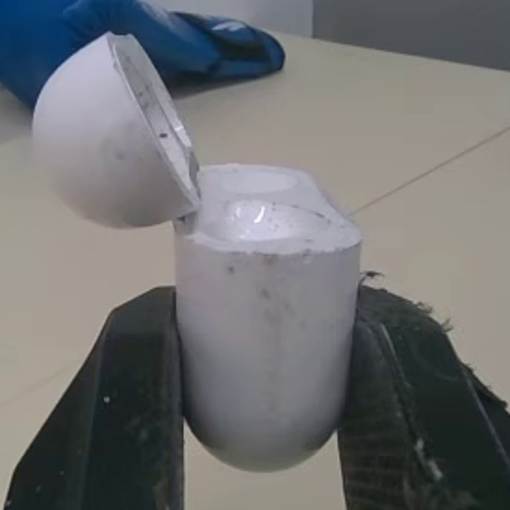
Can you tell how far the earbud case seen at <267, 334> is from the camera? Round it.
7 cm.
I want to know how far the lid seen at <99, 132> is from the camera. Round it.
Its depth is about 7 cm.
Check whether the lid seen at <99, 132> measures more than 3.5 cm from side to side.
No.
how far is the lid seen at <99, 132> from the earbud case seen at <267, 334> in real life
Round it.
~3 cm
